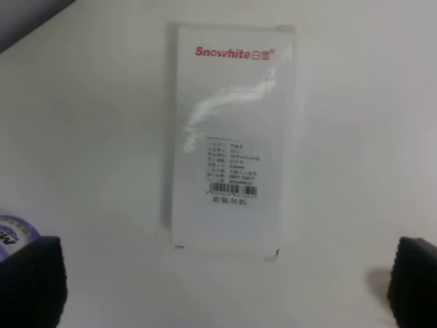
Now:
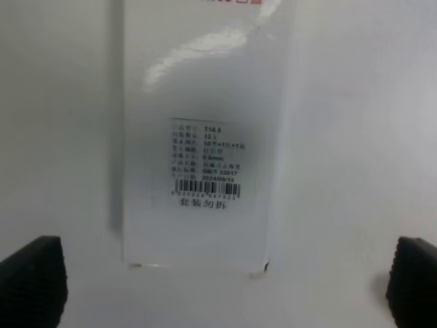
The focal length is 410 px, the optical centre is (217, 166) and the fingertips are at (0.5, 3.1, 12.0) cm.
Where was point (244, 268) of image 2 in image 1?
[260, 252]
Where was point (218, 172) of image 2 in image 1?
[241, 177]
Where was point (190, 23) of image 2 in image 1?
[222, 72]
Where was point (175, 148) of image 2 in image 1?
[209, 159]
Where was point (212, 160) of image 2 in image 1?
[236, 169]
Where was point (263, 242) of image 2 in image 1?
[274, 232]
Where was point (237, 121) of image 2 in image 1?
[254, 140]
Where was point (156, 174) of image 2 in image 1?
[195, 178]
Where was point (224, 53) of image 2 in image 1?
[246, 92]
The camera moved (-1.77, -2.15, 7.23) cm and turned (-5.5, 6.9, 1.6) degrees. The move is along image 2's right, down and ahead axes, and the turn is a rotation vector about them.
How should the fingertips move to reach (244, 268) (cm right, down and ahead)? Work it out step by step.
In image 1: (260, 252)
Lens distortion: small
Without the rotation = (260, 252) rotated by (5.5, -6.9, -1.6) degrees = (212, 211)
Shift in y = 211 − 268 = -57 px
Pixels from centre = 211 − 166 = 45 px
Depth = (focal length × move down − pixels from centre × move ahead) ÷ shift = (410 × (-2.15) − 45 × 7.23) ÷ (-57) = (-881.5 − 325.35) ÷ (-57) = -1206.85 ÷ (-57) = 21.2 cm
Right of the camera = (x − centre x) × depth ÷ focal length = (244 − 217) × 21.2 ÷ 410 = 1.4 cm
Down from the camera = (y − centre y) × depth ÷ focal length = (268 − 166) × 21.2 ÷ 410 = 5.3 cm
From the fingertips = (right, down, depth) − fingertips = (1.4, 5.3, 21.2) − (0.5, 3.1, 12.0) = (0.9, 2.2, 9.2) cm
Between the fingers? no
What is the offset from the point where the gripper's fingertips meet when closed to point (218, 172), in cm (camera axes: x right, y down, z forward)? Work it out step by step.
In image 1: (241, 177)
Lens distortion: small
Without the rotation = (241, 177) rotated by (5.5, -6.9, -1.6) degrees = (191, 138)
Shift in y = 138 − 172 = -34 px
Pixels from centre = 138 − 166 = -28 px
Depth = (focal length × move down − pixels from centre × move ahead) ÷ shift = (410 × (-2.15) − (-28) × 7.23) ÷ (-34) = (-881.5 − (-202.44)) ÷ (-34) = -679.06 ÷ (-34) = 20.0 cm
Right of the camera = (x − centre x) × depth ÷ focal length = (218 − 217) × 20.0 ÷ 410 = 0.0 cm
Down from the camera = (y − centre y) × depth ÷ focal length = (172 − 166) × 20.0 ÷ 410 = 0.3 cm
From the fingertips = (right, down, depth) − fingertips = (0.0, 0.3, 20.0) − (0.5, 3.1, 12.0) = (-0.5, -2.8, 8.0) cm
Between the fingers? no
